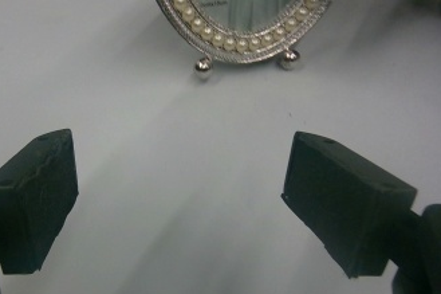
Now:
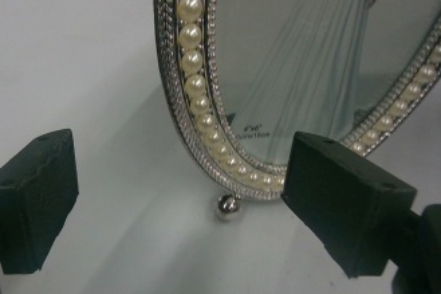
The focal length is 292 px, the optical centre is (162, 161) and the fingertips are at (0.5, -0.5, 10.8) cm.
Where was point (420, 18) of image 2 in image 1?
out of view
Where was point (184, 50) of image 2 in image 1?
out of view
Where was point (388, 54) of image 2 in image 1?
out of view
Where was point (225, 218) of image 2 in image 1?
[203, 76]
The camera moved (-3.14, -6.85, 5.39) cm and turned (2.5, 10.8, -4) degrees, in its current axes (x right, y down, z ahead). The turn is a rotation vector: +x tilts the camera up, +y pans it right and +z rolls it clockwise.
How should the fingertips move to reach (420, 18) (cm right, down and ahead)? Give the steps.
Match in image 1: out of view, so can't triangulate
Depth by eye ≈ 12.2 cm
Right of the camera = (x - centre x) × depth / focal length = (420 - 162) × 12.2 / 292 = 10.8 cm
Down from the camera = (y - centre y) × depth / focal length = (18 - 161) × 12.2 / 292 = -6.0 cm
Offset = (right, down, depth) - fingertips = (10.8, -6.0, 12.2) - (0.5, -0.5, 10.8) = (10.3, -5.5, 1.4) cm
Between the fingers? no
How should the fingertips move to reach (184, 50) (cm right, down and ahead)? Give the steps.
Match in image 1: out of view, so can't triangulate
Depth by eye ≈ 9.0 cm
Right of the camera = (x - centre x) × depth / focal length = (184 - 162) × 9.0 / 292 = 0.7 cm
Down from the camera = (y - centre y) × depth / focal length = (50 - 161) × 9.0 / 292 = -3.4 cm
Offset = (right, down, depth) - fingertips = (0.7, -3.4, 9.0) - (0.5, -0.5, 10.8) = (0.2, -2.9, -1.8) cm
Between the fingers? no
